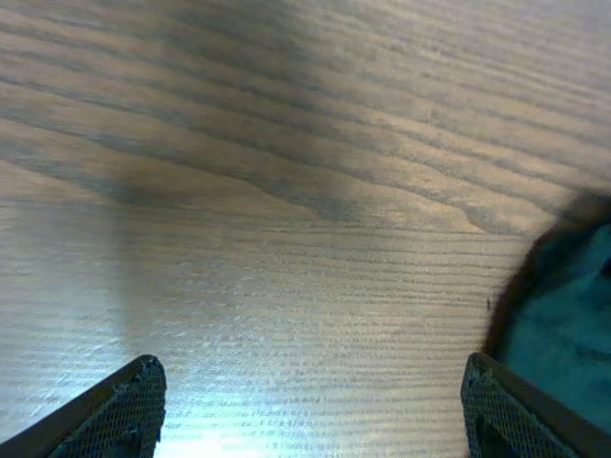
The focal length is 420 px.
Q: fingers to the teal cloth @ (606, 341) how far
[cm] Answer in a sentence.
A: Measured at the fingertips, my distance to the teal cloth is 20.4 centimeters.
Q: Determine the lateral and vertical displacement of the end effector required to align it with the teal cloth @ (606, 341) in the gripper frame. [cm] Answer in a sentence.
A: To line the gripper up with the teal cloth @ (606, 341) in its own frame, it should move 16.1 centimeters right and 7.7 centimeters down.
